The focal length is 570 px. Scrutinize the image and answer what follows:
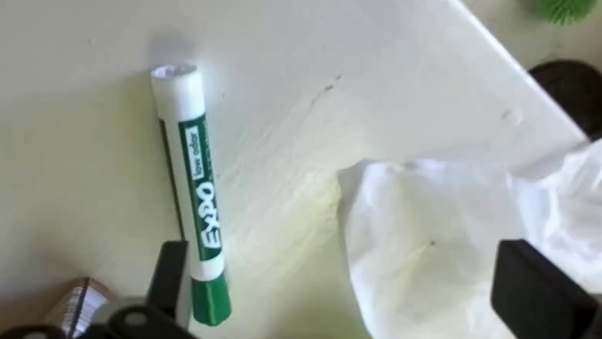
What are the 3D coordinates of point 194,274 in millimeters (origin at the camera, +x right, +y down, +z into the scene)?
(-46, 45, 242)

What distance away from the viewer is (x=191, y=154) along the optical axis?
8.42 inches

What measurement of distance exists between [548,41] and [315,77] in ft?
1.042

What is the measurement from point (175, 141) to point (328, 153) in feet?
0.217

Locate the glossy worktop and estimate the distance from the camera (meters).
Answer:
[9, 41], 0.203 meters

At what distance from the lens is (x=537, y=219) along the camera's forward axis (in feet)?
0.801

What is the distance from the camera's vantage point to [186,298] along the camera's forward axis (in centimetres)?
13.8

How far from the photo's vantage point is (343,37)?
8.68 inches

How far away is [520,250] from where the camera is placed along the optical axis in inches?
6.10

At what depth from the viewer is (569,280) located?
0.139 m

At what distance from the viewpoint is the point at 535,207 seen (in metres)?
0.244

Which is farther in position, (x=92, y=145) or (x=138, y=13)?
(x=92, y=145)

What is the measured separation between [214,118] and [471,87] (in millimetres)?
104

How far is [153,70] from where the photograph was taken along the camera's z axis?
8.47 inches

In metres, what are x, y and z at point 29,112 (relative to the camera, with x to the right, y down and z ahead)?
(-0.108, -0.023, 0.216)

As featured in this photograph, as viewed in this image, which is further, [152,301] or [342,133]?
[342,133]

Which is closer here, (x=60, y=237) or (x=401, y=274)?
(x=60, y=237)

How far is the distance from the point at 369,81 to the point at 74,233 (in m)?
0.142
